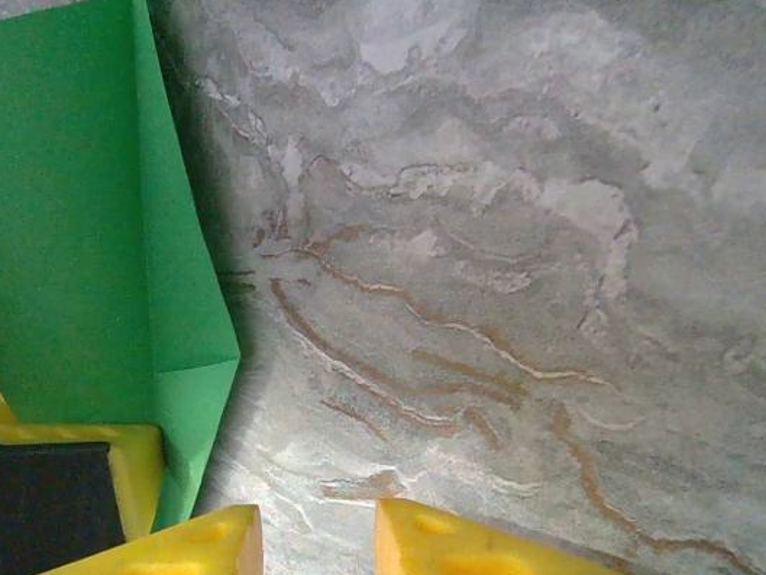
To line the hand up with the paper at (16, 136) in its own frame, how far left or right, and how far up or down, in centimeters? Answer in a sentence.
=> The gripper should go 7.0 cm to the left and 5.4 cm up.
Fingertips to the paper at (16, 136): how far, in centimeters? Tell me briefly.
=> 11.1 cm from the fingertips.
